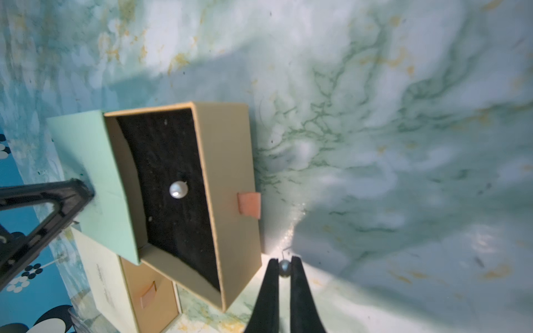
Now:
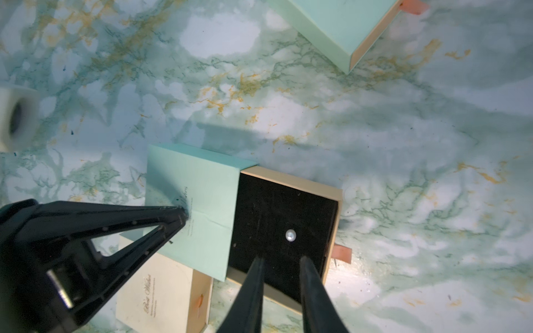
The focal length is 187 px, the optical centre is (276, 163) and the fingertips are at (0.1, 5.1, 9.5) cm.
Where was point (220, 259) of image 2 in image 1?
[127, 237]
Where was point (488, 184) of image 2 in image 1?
out of view
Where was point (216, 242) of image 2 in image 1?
[117, 217]
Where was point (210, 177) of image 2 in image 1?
[87, 135]
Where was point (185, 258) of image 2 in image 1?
[106, 241]
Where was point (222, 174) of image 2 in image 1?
[91, 126]
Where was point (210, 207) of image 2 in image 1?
[101, 174]
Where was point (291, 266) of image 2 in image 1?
[196, 236]
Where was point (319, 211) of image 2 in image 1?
[191, 139]
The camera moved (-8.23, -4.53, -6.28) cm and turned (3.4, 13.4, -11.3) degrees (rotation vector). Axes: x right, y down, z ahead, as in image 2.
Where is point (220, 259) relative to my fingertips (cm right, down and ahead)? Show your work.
In image 1: (127, 237)
Lens distortion: small
Without the rotation = (127, 237) rotated by (-3.4, -13.4, 11.3) degrees = (13, 228)
Shift in x = 13 - 220 = -207 px
Pixels from centre = 13 - 276 = -263 px
Depth = (focal length * move right - pixels from centre * move ahead) / shift = (187 * (-8.23) - (-263) * (-6.28)) / (-207) = (-1539.01 - 1651.64) / (-207) = -3190.65 / (-207) = 15.4 cm
Right of the camera ~ -4.6 cm
Down from the camera ~ 7.4 cm
Offset = (right, down, depth) - fingertips = (-4.6, 7.4, 15.4) - (0.1, 5.1, 9.5) = (-4.7, 2.3, 5.9) cm
Is that point where the fingertips would close? no
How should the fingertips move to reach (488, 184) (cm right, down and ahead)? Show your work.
In image 1: out of view, so can't triangulate
Depth ~ 12.7 cm
Right of the camera = (x - centre x) * depth / focal length = (488 - 276) * 12.7 / 187 = 14.4 cm
Down from the camera = (y - centre y) * depth / focal length = (184 - 163) * 12.7 / 187 = 1.4 cm
Offset = (right, down, depth) - fingertips = (14.4, 1.4, 12.7) - (0.1, 5.1, 9.5) = (14.3, -3.7, 3.2) cm
Is that point where the fingertips would close? no
